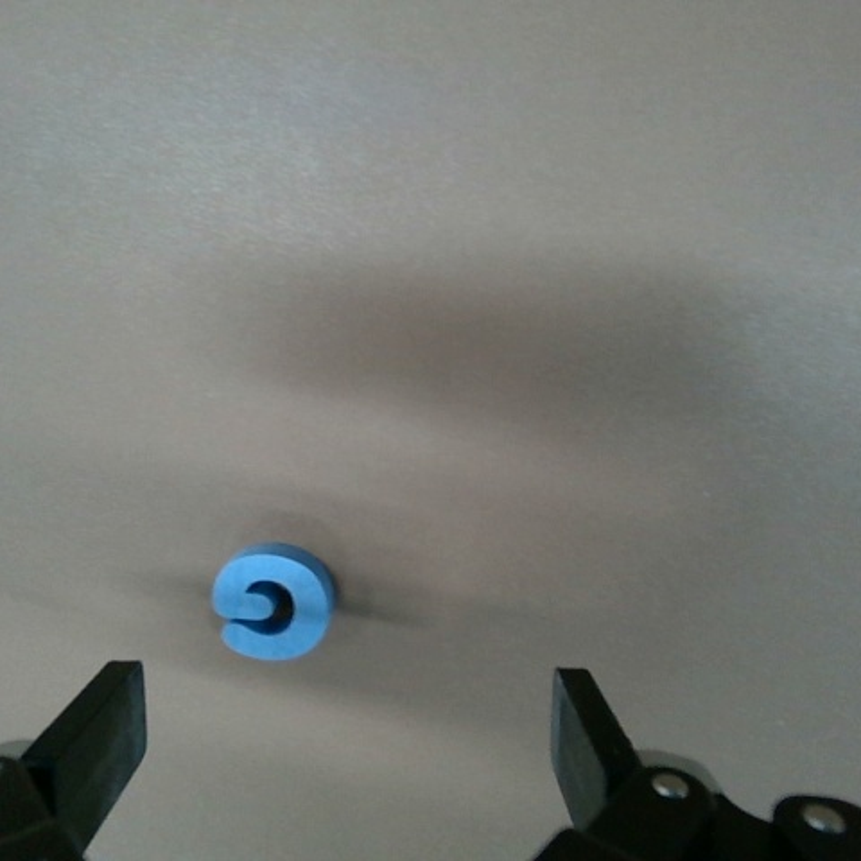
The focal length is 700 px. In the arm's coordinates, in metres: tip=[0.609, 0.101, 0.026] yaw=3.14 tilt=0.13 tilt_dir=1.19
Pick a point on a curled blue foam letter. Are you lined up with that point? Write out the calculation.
Curled blue foam letter: at (273, 592)
Spot straight below the gripper: (362, 634)
Offset right in the picture ≈ -0.024 m
Offset up in the picture ≈ 0.014 m
Picture right, in the arm's axes = (cos(yaw), sin(yaw)) = (cos(3.14), sin(3.14)) = (-1.000, 0.002)
Picture up, in the arm's axes = (-sin(yaw), cos(yaw)) = (-0.002, -1.000)
Move = offset right × picture right + offset up × picture up = -0.024 × (-1.000, 0.002) + 0.014 × (-0.002, -1.000) = (0.024, -0.014) m
Goal = tip + move = (0.609, 0.101) + (0.024, -0.014) = (0.633, 0.087) m
Length of the move = √(0.024² + (-0.014)²) = 0.028 m
Lined up (within 0.02 m)? 0.028 ≥ 0.02, so no
